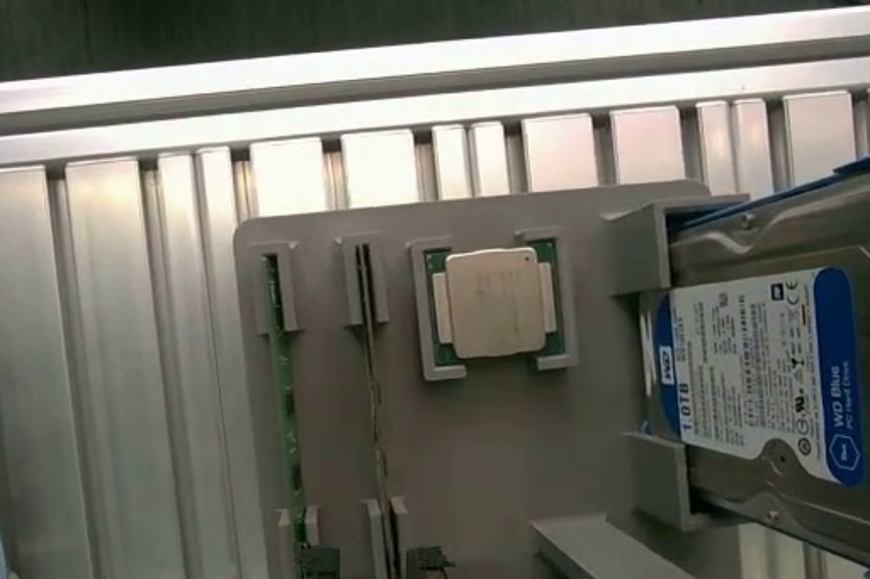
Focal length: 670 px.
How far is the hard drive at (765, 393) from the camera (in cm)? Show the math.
Physical size ≈ 10.1 cm
Edge pixels: (765, 204), (765, 523)
Size in pixels = 523 − 204 = 319 px
Depth = focal length × physical size ÷ size in pixels = 670 × 10.1 ÷ 319 = 21.2 cm
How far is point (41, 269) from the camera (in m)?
0.284
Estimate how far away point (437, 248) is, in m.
0.273
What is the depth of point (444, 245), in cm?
27.3
